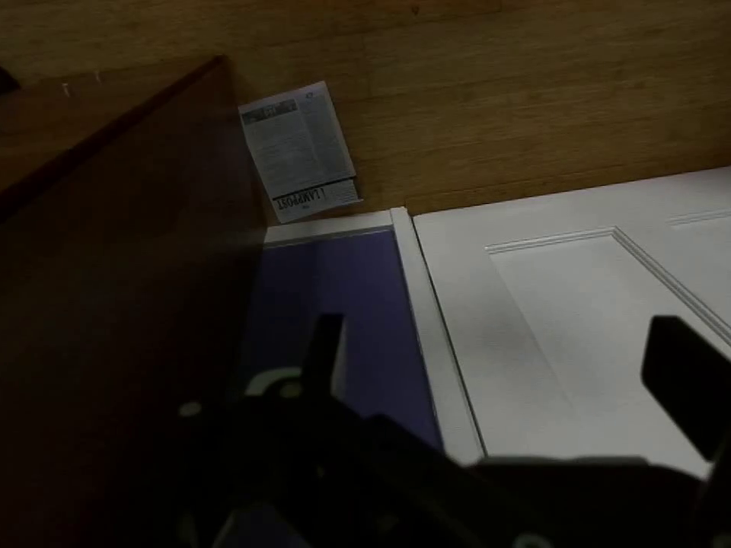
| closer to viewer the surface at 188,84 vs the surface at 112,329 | The surface at 112,329 |
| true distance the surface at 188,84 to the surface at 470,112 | 0.68m |
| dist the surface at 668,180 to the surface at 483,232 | 0.52m |
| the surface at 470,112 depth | 1.29m |
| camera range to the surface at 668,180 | 1.36m |
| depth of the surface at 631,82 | 1.28m |
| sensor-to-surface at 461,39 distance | 1.22m |
